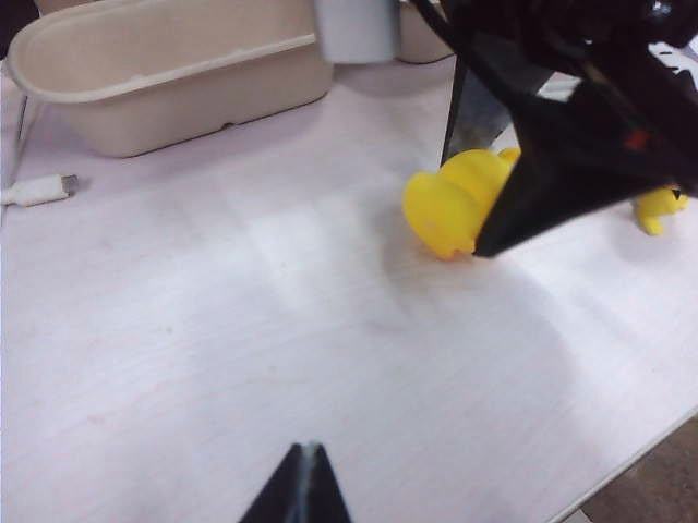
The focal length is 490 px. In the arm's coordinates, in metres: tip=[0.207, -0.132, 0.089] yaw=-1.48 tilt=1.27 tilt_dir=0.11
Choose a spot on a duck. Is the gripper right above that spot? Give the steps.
Duck: pixel (445, 207)
Going straight down, the gripper lands: below the image
Gap right in the image ≈ 0.042 m
Gap up in the image ≈ 0.118 m
Image right, in the arm's axes = (cos(yaw), sin(yaw)) = (cos(-1.48), sin(-1.48)) = (0.091, -0.996)
Image up, in the arm's axes = (-sin(yaw), cos(yaw)) = (0.996, 0.091)
Move = gap right × image right + gap up × image up = 0.042 × (0.091, -0.996) + 0.118 × (0.996, 0.091) = (0.121, -0.031) m
Goal = tip + move = (0.207, -0.132) + (0.121, -0.031) = (0.328, -0.163) m
Length of the move = √(0.121² + (-0.031)²) = 0.125 m
Lined up (within 0.02 m)? 0.125 ≥ 0.02, so no
